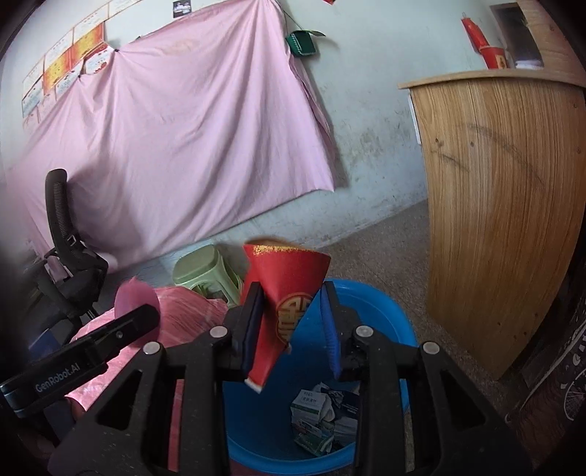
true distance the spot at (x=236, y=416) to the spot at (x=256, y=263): 0.264 meters
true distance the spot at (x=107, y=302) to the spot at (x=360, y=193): 1.756 meters
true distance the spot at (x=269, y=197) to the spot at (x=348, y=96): 0.688 meters
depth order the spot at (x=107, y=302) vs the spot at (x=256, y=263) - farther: the spot at (x=107, y=302)
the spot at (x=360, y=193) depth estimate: 1.215 meters
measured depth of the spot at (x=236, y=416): 0.224 meters
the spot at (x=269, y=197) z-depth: 1.077 meters
